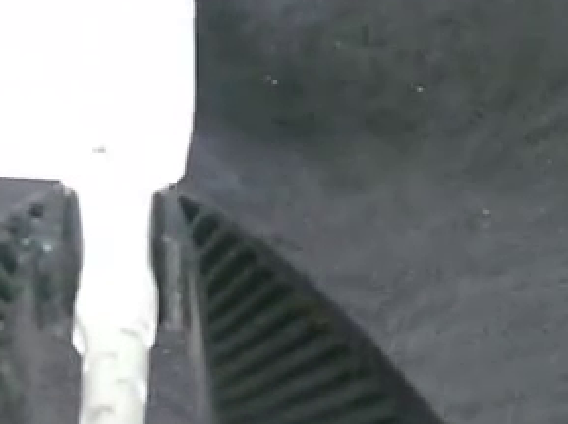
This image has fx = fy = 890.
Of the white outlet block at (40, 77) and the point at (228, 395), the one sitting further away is the white outlet block at (40, 77).
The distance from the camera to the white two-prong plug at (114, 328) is 12.2 centimetres.
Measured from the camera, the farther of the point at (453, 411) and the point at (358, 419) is the point at (453, 411).
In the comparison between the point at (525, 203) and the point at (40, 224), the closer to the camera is the point at (40, 224).
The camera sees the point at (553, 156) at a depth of 16.4 centimetres.
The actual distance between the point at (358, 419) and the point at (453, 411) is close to 12.8 centimetres.
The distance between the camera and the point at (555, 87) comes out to 15.4 centimetres.
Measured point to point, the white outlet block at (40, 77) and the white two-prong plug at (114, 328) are 4.0 centimetres apart.
